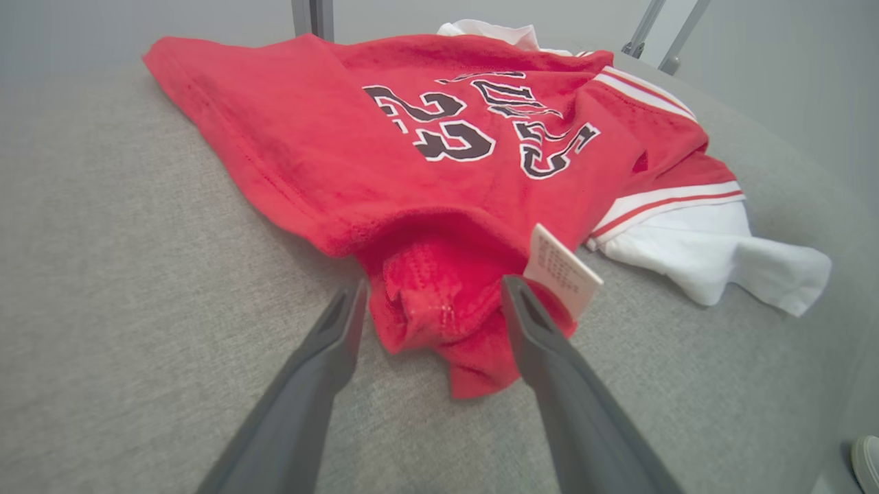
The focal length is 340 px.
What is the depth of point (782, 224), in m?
0.247
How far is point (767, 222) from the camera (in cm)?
24.2
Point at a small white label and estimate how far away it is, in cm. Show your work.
Pixel: (564, 272)
Endpoints: (531, 249), (590, 302)
Size in the image = √((590 - 531)² + (302 - 249)²) = 79 px
Real size ≈ 2.4 cm
Distance = focal length · real size / size in the image = 340 · 2.4 / 79 = 10.3 cm
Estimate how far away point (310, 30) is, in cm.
55.6
